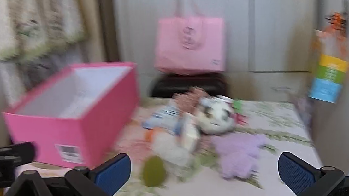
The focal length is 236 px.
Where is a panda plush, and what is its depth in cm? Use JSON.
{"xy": [216, 118], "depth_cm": 44.2}
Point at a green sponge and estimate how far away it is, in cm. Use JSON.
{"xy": [154, 170], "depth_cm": 34.6}
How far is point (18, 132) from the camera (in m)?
0.35
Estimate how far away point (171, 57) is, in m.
1.08
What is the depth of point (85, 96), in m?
0.63
